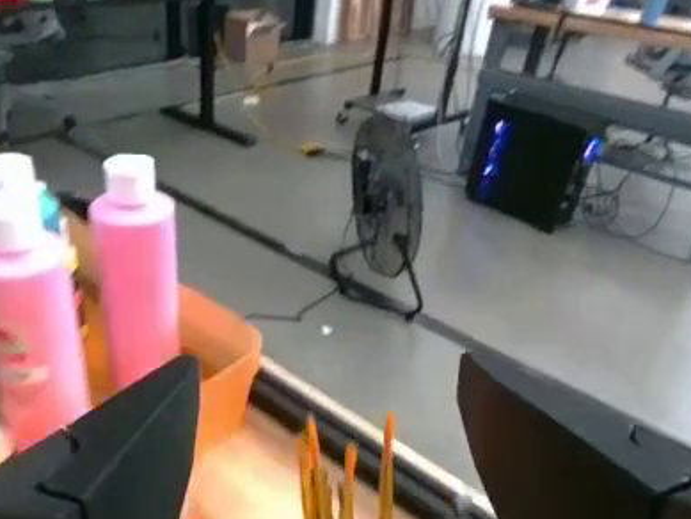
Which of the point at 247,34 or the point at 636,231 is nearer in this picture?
the point at 636,231

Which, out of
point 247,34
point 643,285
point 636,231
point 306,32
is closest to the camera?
point 643,285

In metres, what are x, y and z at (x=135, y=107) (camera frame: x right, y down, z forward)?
(-1.280, -0.926, 3.409)

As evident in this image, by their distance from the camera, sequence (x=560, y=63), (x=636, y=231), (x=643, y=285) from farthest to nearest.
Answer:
(x=560, y=63) → (x=636, y=231) → (x=643, y=285)

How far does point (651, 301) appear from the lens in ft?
7.39

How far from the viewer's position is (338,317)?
1892 mm

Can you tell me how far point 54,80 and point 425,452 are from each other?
128.36 inches

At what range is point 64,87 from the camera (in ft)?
11.58

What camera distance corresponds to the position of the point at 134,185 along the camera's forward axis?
318mm

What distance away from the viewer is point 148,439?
0.07 meters

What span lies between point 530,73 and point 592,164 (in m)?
0.57

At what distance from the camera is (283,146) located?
10.207ft

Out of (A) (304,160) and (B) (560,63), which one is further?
(B) (560,63)

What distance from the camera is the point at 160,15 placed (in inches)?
158.02

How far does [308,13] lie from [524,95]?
312.8 cm

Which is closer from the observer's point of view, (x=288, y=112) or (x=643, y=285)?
(x=643, y=285)

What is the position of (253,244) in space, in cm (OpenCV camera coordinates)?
(-36.4, -5.8, 222.4)

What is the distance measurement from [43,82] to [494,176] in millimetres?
2728

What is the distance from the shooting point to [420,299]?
193.9 centimetres

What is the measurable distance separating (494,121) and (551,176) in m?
0.35

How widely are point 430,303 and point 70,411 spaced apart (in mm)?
1784

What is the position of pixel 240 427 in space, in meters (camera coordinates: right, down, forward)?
(-0.070, 0.112, 0.375)

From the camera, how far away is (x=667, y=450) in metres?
0.07
